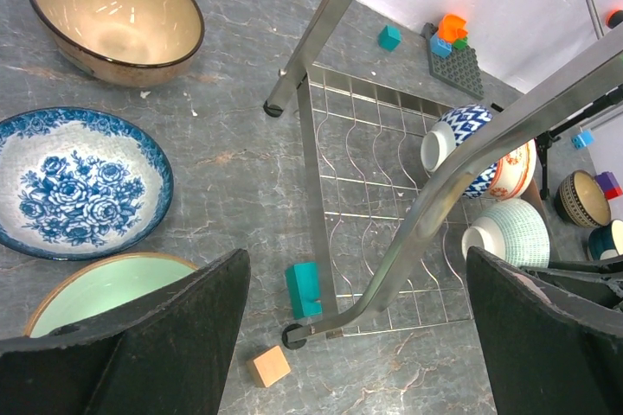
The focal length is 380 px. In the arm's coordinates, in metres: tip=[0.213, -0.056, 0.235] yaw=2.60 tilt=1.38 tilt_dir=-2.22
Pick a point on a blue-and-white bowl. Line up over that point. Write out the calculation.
Blue-and-white bowl: at (81, 170)
Going straight down, the gripper lands at: (223, 333)
Gap right in the picture ≈ -0.135 m
Gap up in the picture ≈ 0.115 m
Picture right, in the arm's axes = (cos(yaw), sin(yaw)) = (cos(2.60), sin(2.60)) = (-0.857, 0.516)
Picture up, in the arm's axes = (-sin(yaw), cos(yaw)) = (-0.516, -0.857)
Move = gap right * picture right + gap up * picture up = -0.135 * (-0.857, 0.516) + 0.115 * (-0.516, -0.857) = (0.056, -0.168) m
Target = tip + move = (0.213, -0.056) + (0.056, -0.168) = (0.269, -0.224) m
Length of the move = sqrt(0.056^2 + (-0.168)^2) = 0.177 m
Lined up before the move (within 0.02 m)? 0.177 >= 0.02, so no
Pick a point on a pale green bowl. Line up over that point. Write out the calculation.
Pale green bowl: at (125, 276)
Going straight down, the gripper lands at: (223, 333)
Gap right in the picture ≈ -0.083 m
Gap up in the picture ≈ 0.025 m
Picture right, in the arm's axes = (cos(yaw), sin(yaw)) = (cos(2.60), sin(2.60)) = (-0.857, 0.516)
Picture up, in the arm's axes = (-sin(yaw), cos(yaw)) = (-0.516, -0.857)
Move = gap right * picture right + gap up * picture up = -0.083 * (-0.857, 0.516) + 0.025 * (-0.516, -0.857) = (0.058, -0.064) m
Target = tip + move = (0.213, -0.056) + (0.058, -0.064) = (0.271, -0.120) m
Length of the move = sqrt(0.058^2 + (-0.064)^2) = 0.086 m
Lined up before the move (within 0.02 m)? 0.086 >= 0.02, so no
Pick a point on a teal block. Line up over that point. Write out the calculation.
Teal block: at (303, 285)
Going straight down, the gripper lands at: (223, 333)
Gap right in the picture ≈ 0.062 m
Gap up in the picture ≈ 0.045 m
Picture right, in the arm's axes = (cos(yaw), sin(yaw)) = (cos(2.60), sin(2.60)) = (-0.857, 0.516)
Picture up, in the arm's axes = (-sin(yaw), cos(yaw)) = (-0.516, -0.857)
Move = gap right * picture right + gap up * picture up = 0.062 * (-0.857, 0.516) + 0.045 * (-0.516, -0.857) = (-0.076, -0.007) m
Target = tip + move = (0.213, -0.056) + (-0.076, -0.007) = (0.137, -0.063) m
Length of the move = sqrt((-0.076)^2 + (-0.007)^2) = 0.076 m
Lined up before the move (within 0.02 m)? 0.076 >= 0.02, so no
